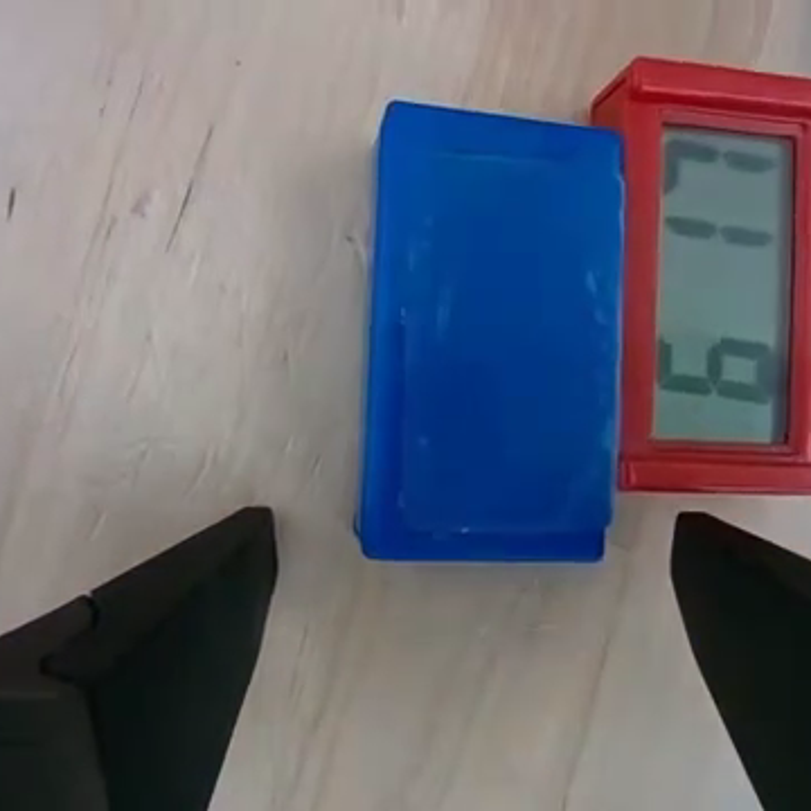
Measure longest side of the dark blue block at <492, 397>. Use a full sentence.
The estimated length of the dark blue block at <492, 397> is 0.058 m.
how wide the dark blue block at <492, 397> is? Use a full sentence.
A gripper closing on the dark blue block at <492, 397> needs an opening of about 0.033 m.
